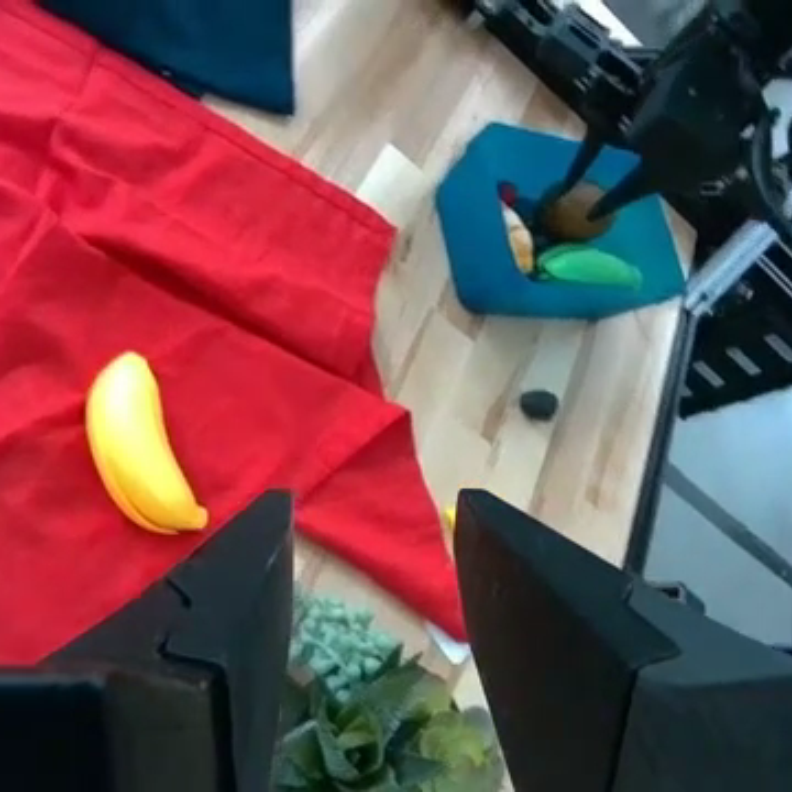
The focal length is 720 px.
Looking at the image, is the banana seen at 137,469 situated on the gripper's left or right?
left

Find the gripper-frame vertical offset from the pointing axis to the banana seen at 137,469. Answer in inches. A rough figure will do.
down: 4 inches

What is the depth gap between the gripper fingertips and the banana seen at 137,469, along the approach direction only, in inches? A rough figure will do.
roughly 9 inches

